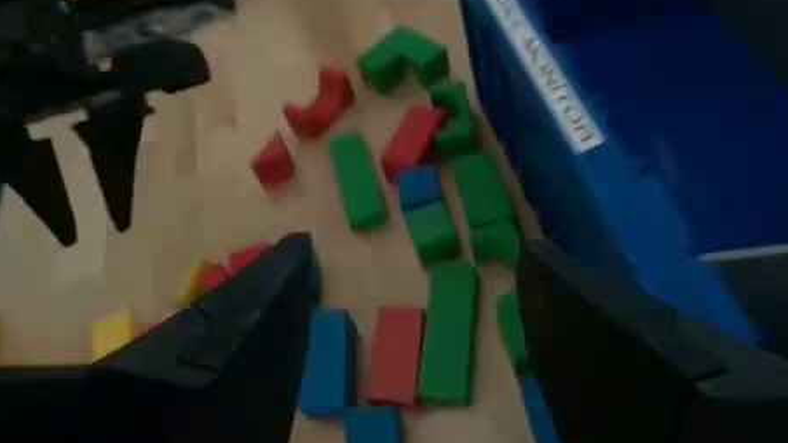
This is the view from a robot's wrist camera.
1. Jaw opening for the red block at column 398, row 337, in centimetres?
I'd put it at 3 cm.
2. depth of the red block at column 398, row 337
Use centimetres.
That's 36 cm.
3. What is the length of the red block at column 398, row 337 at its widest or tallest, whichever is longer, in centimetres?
Best guess, 6 cm.
